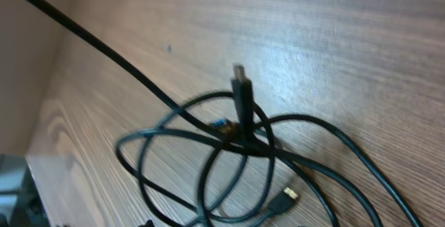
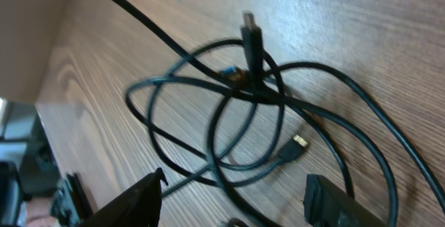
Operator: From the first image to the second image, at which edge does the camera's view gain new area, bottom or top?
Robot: bottom
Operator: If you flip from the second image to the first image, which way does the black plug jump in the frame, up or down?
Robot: down
